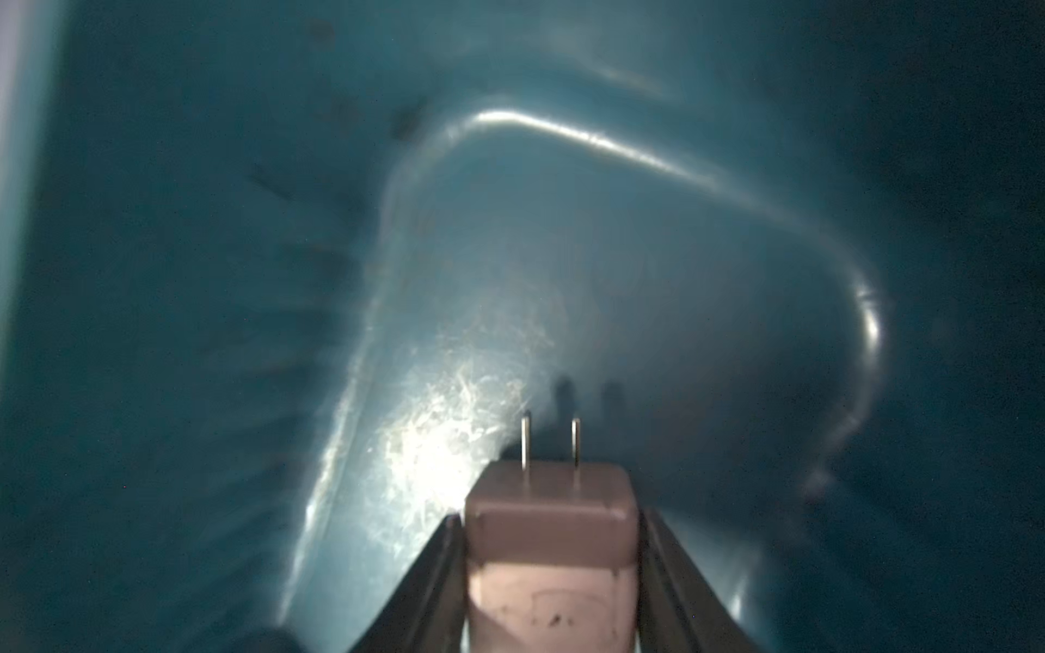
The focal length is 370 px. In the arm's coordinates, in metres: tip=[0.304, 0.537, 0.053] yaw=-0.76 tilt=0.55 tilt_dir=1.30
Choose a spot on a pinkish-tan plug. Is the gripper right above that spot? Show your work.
Pinkish-tan plug: pixel (550, 565)
Where the gripper would land: (548, 540)
Offset right in the image ≈ 0.005 m
Offset up in the image ≈ 0.005 m, ignoring height (the point only appears below the landing spot because of the viewpoint)
Image right, in the arm's axes = (cos(yaw), sin(yaw)) = (cos(-0.76), sin(-0.76)) = (0.725, -0.689)
Image up, in the arm's axes = (-sin(yaw), cos(yaw)) = (0.689, 0.725)
Move = offset right × image right + offset up × image up = 0.005 × (0.725, -0.689) + 0.005 × (0.689, 0.725) = (0.007, 0.000) m
New position = tip + move = (0.304, 0.537) + (0.007, 0.000) = (0.311, 0.537) m
Length of the move = √(0.007² + 0.000²) = 0.007 m
Lined up (within 0.02 m)? 0.007 < 0.02, so yes
